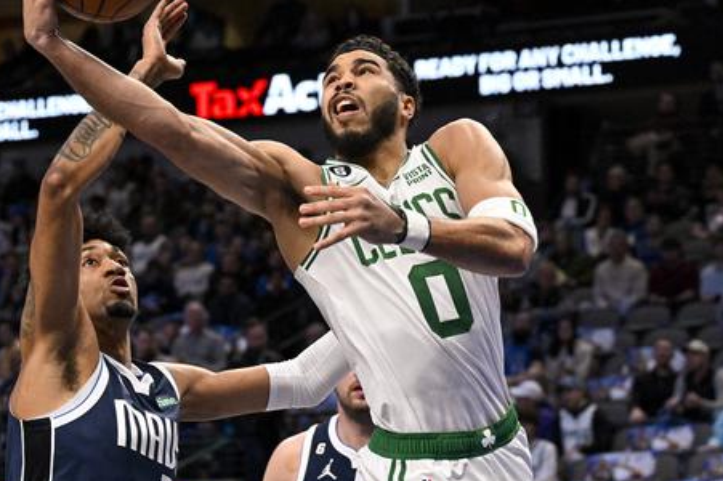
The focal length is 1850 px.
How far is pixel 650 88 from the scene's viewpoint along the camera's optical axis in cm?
1869

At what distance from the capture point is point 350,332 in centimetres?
493

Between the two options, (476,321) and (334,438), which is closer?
(476,321)

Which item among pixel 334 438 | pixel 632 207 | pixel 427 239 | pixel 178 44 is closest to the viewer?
pixel 427 239

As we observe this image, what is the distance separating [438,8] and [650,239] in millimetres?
7944

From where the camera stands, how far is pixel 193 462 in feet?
48.0

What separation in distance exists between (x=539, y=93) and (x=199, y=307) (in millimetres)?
4524

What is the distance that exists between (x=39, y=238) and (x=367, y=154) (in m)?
1.06

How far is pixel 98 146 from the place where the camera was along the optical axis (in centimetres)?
555

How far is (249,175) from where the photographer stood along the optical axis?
16.3ft

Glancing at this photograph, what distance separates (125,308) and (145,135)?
3.29 feet

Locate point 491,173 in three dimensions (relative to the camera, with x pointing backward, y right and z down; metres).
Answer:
(-4.87, 0.34, -0.18)

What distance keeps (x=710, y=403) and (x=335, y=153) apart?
9002 mm

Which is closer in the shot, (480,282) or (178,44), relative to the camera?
(480,282)

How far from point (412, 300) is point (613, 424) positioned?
934cm

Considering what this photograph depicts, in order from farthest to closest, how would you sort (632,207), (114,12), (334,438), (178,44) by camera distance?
(178,44)
(632,207)
(334,438)
(114,12)

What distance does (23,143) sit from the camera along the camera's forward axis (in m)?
21.1

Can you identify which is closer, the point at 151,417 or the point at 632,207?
the point at 151,417

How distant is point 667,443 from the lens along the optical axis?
1346 centimetres

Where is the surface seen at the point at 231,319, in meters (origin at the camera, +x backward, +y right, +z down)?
(-17.41, -1.23, 0.75)

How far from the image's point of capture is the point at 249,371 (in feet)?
20.2

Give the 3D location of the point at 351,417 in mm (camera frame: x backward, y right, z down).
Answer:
(-6595, -34, 632)

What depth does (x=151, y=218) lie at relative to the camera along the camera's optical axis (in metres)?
19.7
